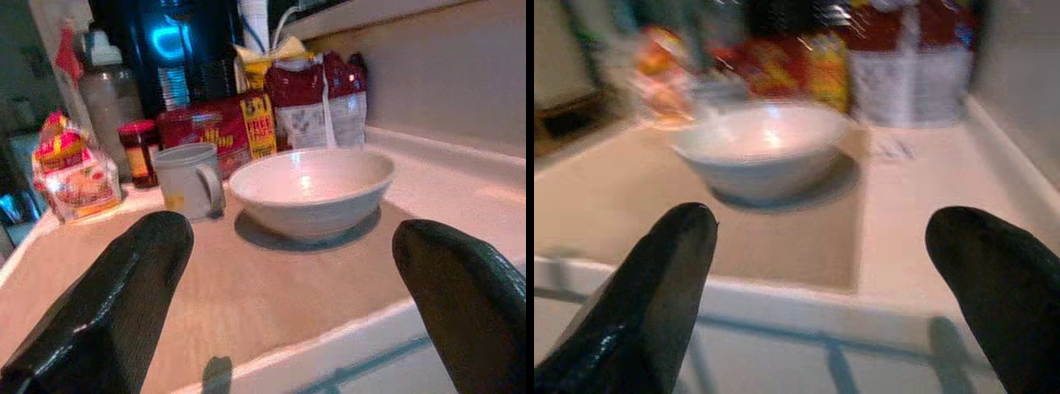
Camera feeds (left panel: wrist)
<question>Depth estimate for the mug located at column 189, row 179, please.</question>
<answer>0.370 meters, roughly.</answer>
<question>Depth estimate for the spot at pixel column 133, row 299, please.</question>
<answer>0.066 meters, roughly.</answer>
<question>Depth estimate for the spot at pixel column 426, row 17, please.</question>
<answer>0.409 meters, roughly.</answer>
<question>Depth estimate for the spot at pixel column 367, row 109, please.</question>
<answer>0.570 meters, roughly.</answer>
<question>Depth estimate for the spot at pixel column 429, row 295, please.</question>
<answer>0.086 meters, roughly.</answer>
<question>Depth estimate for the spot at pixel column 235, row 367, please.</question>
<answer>0.205 meters, roughly.</answer>
